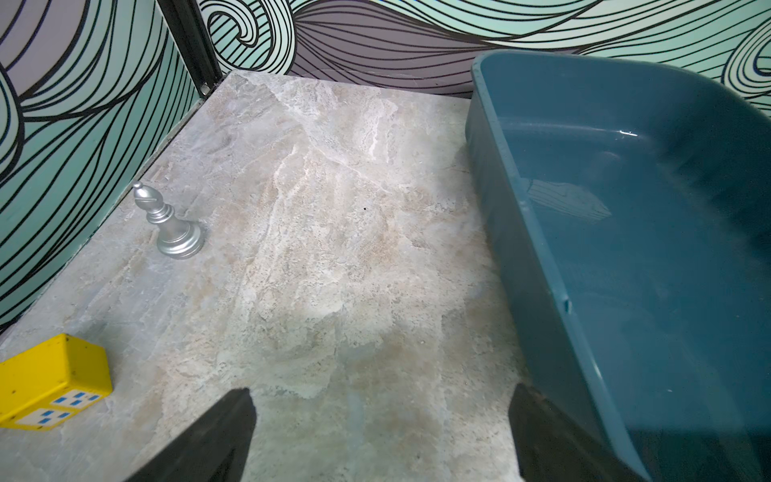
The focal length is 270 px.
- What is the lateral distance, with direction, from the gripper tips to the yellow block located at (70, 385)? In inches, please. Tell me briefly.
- 5.9 in to the left, approximately.
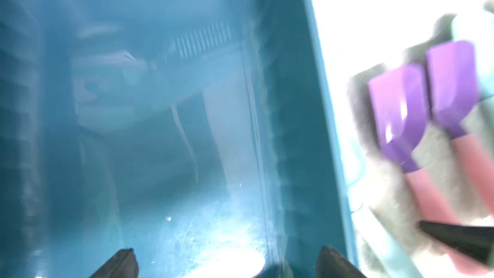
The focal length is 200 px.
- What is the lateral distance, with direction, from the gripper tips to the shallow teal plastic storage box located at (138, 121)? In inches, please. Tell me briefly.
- 3.1 in to the left, approximately.
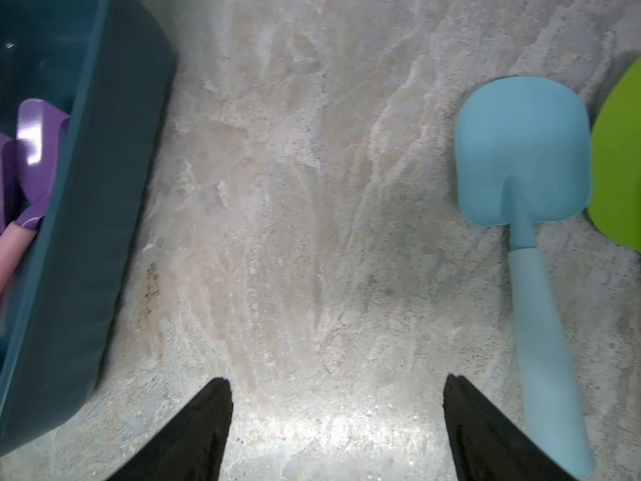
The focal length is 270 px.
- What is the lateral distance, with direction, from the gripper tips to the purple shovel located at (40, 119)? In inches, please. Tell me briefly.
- 9.5 in to the left, approximately.
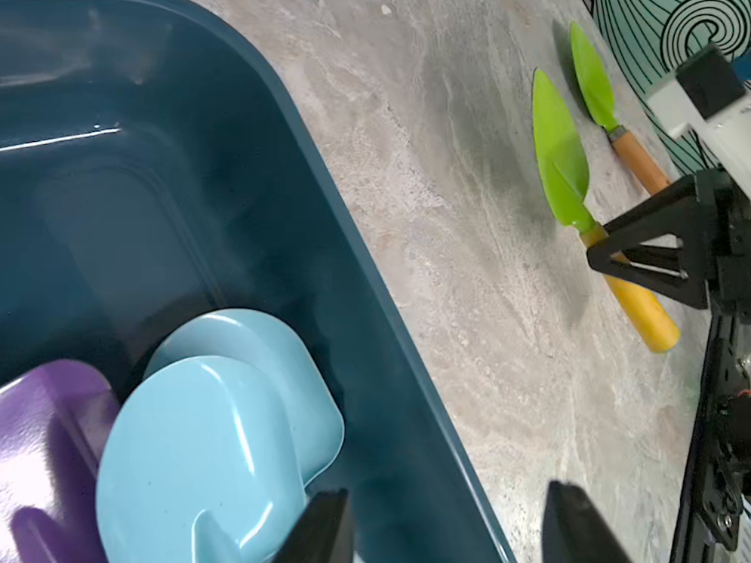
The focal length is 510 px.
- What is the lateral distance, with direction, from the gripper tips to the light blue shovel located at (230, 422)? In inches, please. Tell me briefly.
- 3.2 in to the left, approximately.
